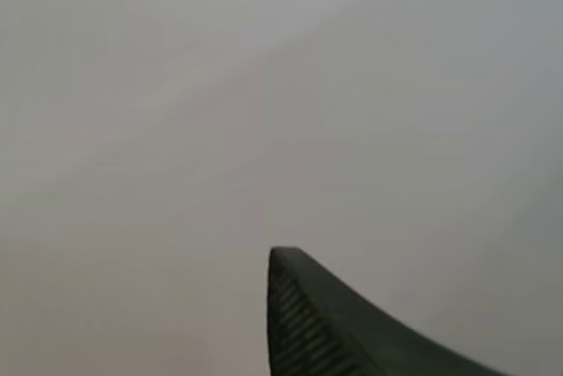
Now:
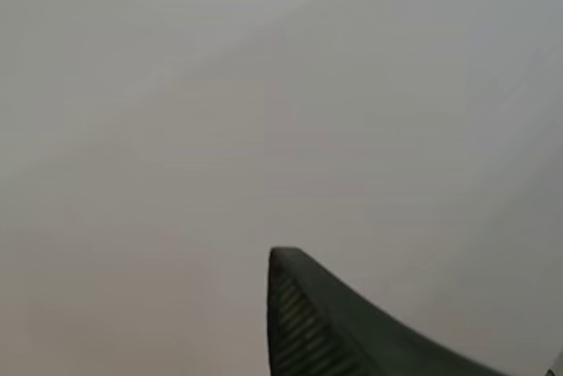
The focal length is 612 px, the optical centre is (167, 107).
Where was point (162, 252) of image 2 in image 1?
[159, 279]
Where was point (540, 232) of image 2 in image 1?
[535, 258]
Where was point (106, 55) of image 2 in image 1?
[103, 84]
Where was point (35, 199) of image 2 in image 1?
[32, 226]
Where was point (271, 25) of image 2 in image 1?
[266, 55]
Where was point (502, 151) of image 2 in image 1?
[496, 178]
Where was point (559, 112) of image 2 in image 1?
[551, 139]
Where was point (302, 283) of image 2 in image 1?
on the gripper
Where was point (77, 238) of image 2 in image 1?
[74, 265]
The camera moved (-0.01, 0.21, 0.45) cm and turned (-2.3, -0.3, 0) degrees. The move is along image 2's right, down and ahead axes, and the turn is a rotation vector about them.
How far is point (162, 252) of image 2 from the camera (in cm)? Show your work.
In image 1: (159, 279)
Lens distortion: small
Corrected for the turn = (159, 279) rotated by (2.3, 0.3, 0) degrees = (162, 253)
Shift in y = 253 - 252 = 1 px, too small to triangulate
Estimated depth ≈ 46.4 cm
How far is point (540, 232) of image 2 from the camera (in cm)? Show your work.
In image 1: (535, 258)
Lens distortion: small
Corrected for the turn = (535, 258) rotated by (2.3, 0.3, 0) degrees = (536, 233)
Shift in x = 536 - 540 = -4 px, too small to triangulate
Estimated depth ≈ 46.5 cm
